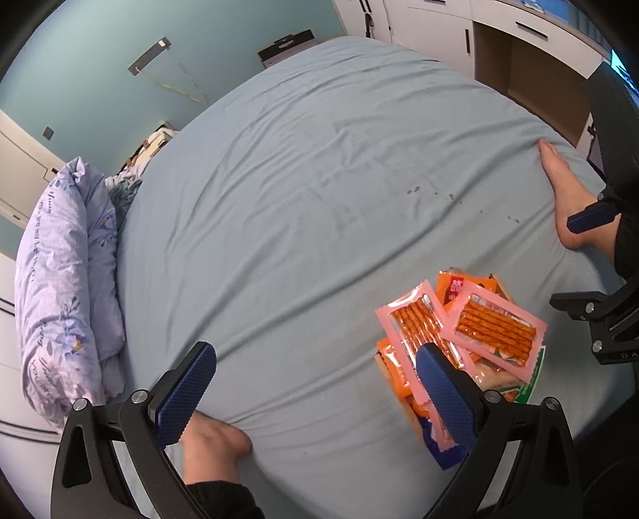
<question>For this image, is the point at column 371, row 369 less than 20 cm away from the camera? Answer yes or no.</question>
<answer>No</answer>
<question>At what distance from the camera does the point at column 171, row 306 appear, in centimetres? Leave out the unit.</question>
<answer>48.7</answer>
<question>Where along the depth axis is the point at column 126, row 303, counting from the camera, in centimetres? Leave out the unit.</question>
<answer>57.1</answer>
